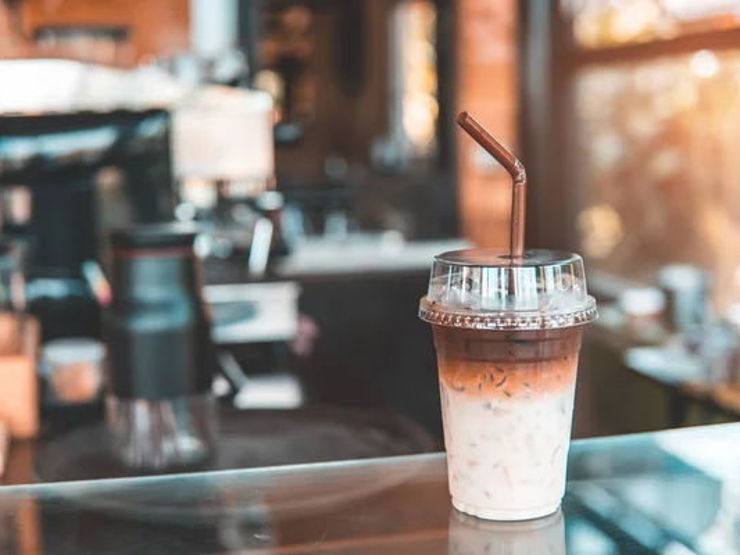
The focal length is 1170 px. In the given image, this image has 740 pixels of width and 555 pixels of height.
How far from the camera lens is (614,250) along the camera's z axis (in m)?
4.62

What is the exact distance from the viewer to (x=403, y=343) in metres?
4.18

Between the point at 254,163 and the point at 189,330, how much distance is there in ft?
2.86

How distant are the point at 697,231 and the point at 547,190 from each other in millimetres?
1350

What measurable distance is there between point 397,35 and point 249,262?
18.3 ft

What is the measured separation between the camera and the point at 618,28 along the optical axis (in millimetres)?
4492

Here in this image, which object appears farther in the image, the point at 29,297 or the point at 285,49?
the point at 285,49

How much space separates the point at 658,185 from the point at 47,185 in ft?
9.09

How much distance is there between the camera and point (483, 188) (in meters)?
6.92

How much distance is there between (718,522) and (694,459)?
166 mm

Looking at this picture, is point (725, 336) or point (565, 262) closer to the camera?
point (565, 262)

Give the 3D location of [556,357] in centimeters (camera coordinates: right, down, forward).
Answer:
(13, 6, 85)

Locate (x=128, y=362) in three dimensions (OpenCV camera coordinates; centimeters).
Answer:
(-27, 9, 130)

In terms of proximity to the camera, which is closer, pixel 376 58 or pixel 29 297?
pixel 29 297

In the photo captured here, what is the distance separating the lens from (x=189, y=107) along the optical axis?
2.09 metres

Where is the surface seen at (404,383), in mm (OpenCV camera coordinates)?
(122, 375, 4126)

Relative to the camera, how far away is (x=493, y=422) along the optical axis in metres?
0.85

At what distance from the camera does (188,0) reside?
8.44 meters

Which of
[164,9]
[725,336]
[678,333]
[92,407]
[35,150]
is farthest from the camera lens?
[164,9]

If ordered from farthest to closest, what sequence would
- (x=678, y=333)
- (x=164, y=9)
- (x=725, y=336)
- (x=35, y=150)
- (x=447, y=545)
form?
(x=164, y=9) > (x=678, y=333) > (x=725, y=336) > (x=35, y=150) > (x=447, y=545)

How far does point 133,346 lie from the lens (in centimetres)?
130

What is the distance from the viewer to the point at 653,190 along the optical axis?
168 inches

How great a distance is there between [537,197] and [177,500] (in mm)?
4396
